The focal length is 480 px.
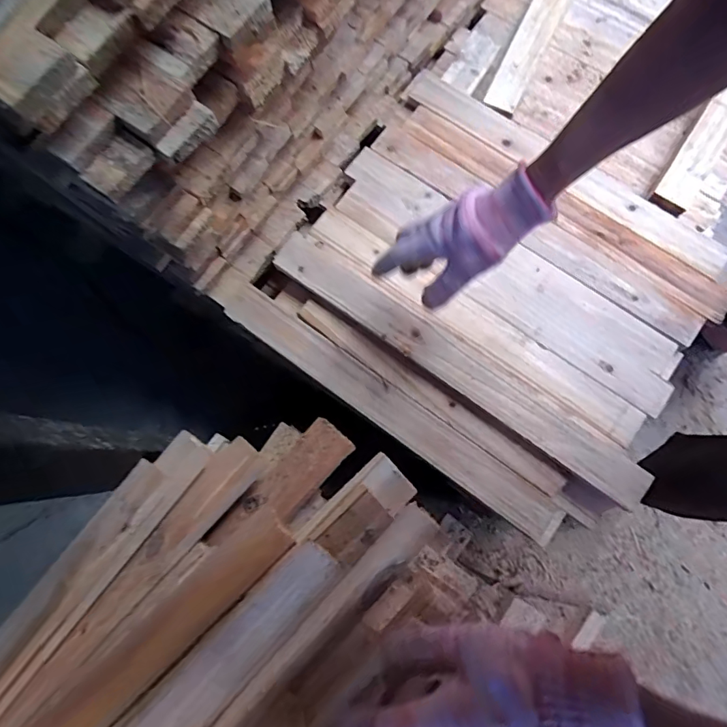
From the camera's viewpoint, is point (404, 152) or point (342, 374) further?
point (404, 152)

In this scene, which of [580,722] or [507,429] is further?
[507,429]

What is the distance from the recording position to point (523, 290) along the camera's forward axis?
0.637m

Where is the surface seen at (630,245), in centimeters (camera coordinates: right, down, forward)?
(36.0, -16.0, 65.0)

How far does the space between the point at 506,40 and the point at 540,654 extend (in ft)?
2.756

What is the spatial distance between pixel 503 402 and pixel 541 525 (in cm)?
15.3

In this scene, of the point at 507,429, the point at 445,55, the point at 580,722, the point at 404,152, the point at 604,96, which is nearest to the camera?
the point at 580,722

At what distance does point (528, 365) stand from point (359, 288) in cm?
23.9

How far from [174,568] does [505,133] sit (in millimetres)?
689

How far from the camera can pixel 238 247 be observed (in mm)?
629

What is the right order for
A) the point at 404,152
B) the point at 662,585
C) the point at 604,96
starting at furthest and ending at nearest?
the point at 662,585
the point at 404,152
the point at 604,96

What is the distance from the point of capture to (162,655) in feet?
1.334

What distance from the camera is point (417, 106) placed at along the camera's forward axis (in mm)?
700

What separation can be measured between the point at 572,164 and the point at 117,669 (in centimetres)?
57.8

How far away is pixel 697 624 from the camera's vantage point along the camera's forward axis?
32.97 inches

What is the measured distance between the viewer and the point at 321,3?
0.465 meters

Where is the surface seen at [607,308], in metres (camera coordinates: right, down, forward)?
(0.321, -0.073, 0.632)

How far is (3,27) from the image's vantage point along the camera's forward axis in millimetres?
301

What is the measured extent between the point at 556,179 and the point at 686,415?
0.738 meters

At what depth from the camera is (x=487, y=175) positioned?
0.681 meters

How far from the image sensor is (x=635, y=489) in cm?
56.9

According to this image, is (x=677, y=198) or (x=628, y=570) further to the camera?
(x=628, y=570)

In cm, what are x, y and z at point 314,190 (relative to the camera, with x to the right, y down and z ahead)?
(-7.0, -24.5, 67.9)
